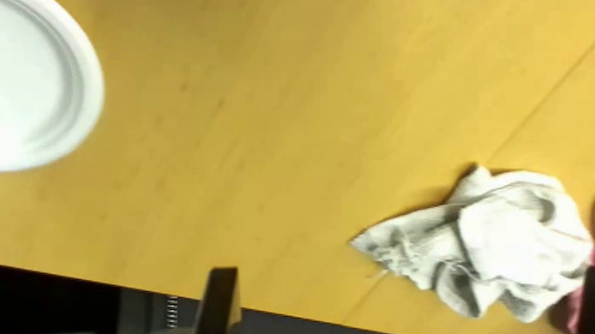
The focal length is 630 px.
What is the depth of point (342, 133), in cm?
51.2
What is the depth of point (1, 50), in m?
0.417
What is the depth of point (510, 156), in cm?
55.6
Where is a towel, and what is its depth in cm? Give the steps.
Location: (489, 247)
Edge pixels: (426, 289), (574, 204)
Apparent size = √((574 - 426)² + (289 - 204)²) = 171 px
Real size ≈ 17.0 cm
Distance = focal length × real size / apparent size = 630 × 17.0 / 171 = 62.6 cm
